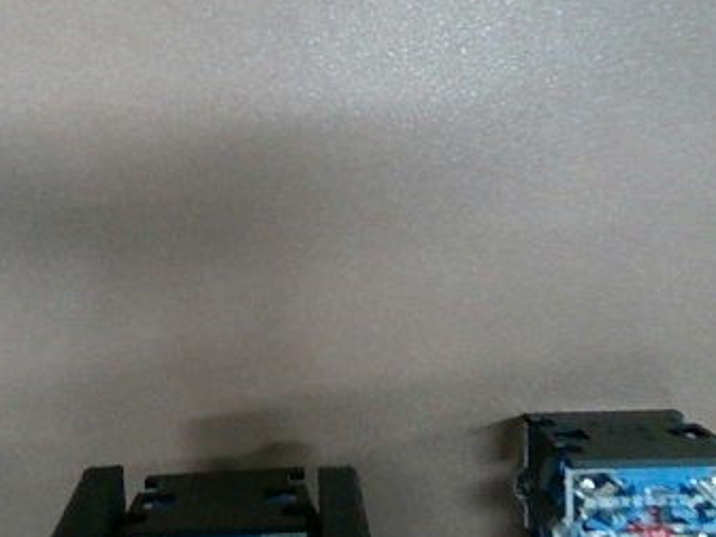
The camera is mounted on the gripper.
In camera coordinates, point 235,182 has a depth of 6.4 inches.
Seen from the camera, point 499,139 lies at a depth of 6.5 inches.
The range from the camera to point 126,218 is 6.4 inches.
